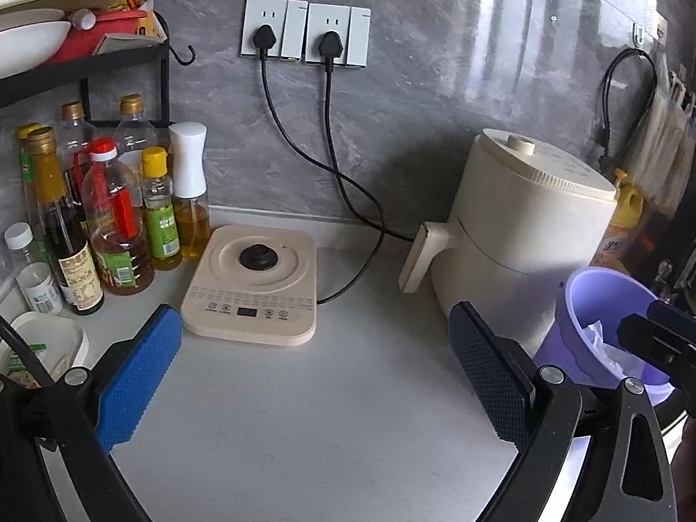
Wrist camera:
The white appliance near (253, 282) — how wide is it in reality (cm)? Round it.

17 cm

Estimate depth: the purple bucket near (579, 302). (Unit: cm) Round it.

31 cm

